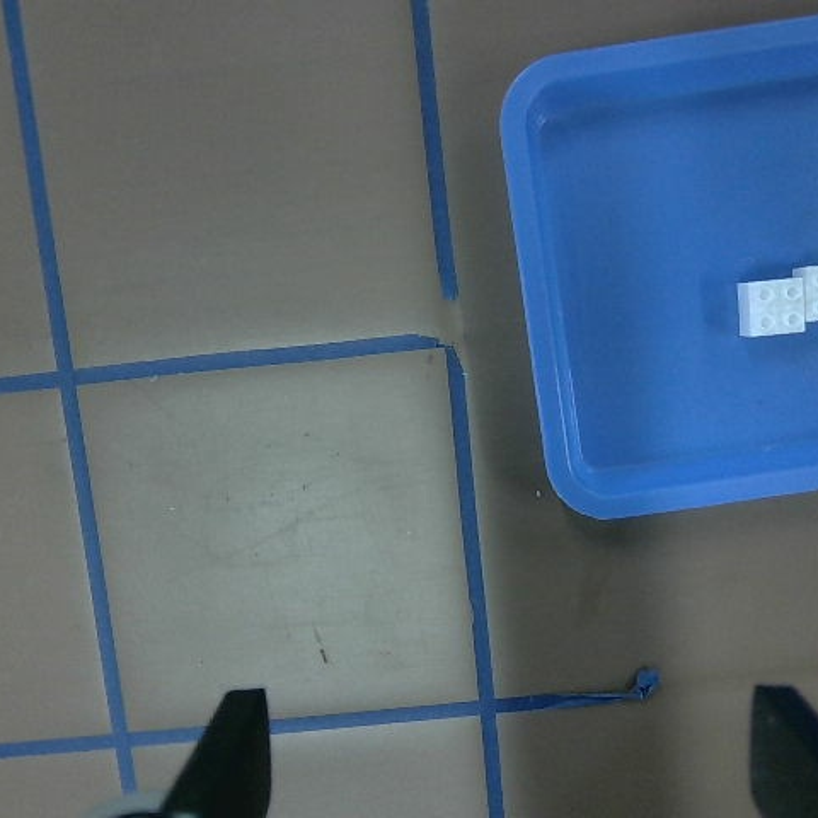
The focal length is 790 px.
**Question:** Hey, how wide's the white block near (772, 305)?
**Answer:** 35 mm.

